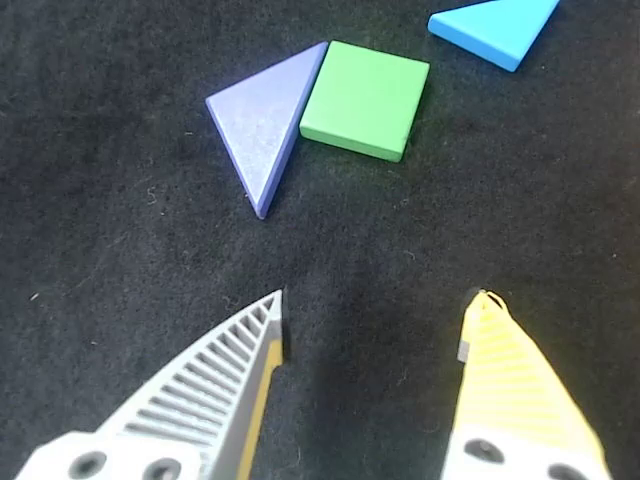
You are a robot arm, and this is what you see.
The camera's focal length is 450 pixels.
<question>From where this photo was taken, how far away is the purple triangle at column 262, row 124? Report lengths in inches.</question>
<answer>6.4 in</answer>
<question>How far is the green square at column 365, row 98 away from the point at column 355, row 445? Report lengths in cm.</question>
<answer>11.6 cm</answer>
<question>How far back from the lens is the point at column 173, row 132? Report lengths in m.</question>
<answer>0.169 m</answer>
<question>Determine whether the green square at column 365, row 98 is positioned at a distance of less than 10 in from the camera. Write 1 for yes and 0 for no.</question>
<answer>1</answer>
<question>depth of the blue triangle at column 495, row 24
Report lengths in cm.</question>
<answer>16.1 cm</answer>
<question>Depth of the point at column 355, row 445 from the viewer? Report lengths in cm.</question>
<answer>14.8 cm</answer>
